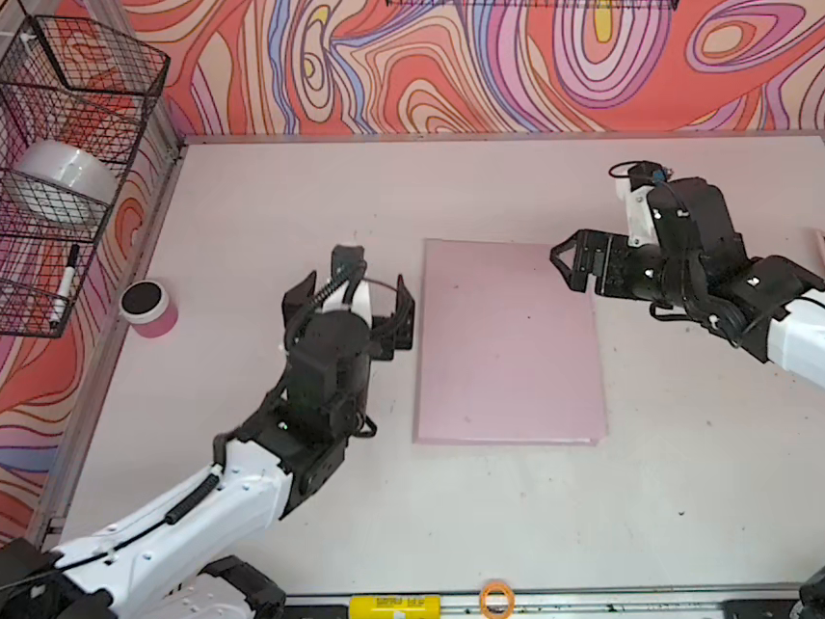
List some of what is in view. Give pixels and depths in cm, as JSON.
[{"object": "white tape roll", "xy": [52, 161], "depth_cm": 76.5}, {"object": "pink tape roll", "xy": [144, 303], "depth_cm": 95.6}, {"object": "orange ring", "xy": [493, 586], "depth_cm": 77.9}]
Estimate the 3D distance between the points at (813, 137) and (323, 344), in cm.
102.2
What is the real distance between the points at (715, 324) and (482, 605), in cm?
41.6
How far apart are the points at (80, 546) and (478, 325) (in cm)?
59.0
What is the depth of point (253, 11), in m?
1.091
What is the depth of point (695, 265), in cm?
62.3
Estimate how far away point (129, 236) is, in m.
1.136
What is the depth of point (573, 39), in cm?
114.2
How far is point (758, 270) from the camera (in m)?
0.612
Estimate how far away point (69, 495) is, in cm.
86.1
